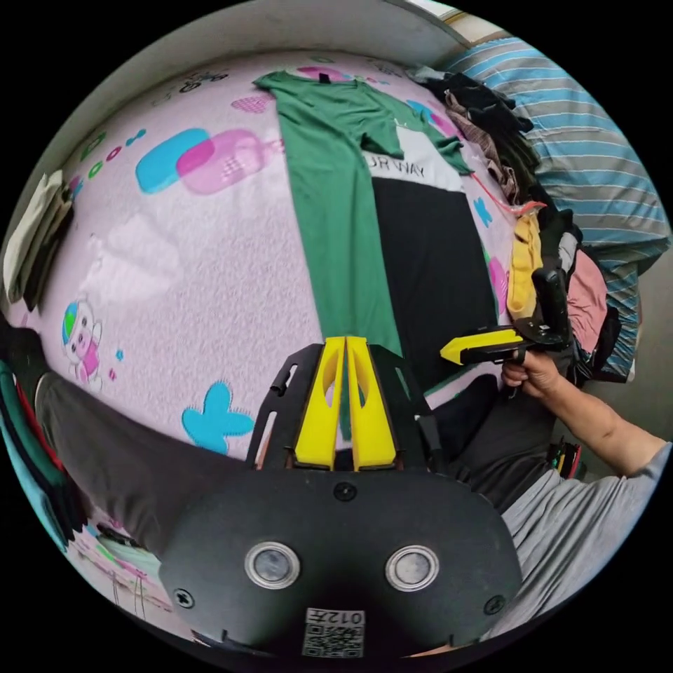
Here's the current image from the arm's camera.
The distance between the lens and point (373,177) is 22.9 cm.
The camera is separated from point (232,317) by 19.0 cm.
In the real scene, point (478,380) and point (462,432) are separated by 10.7 cm, point to point.
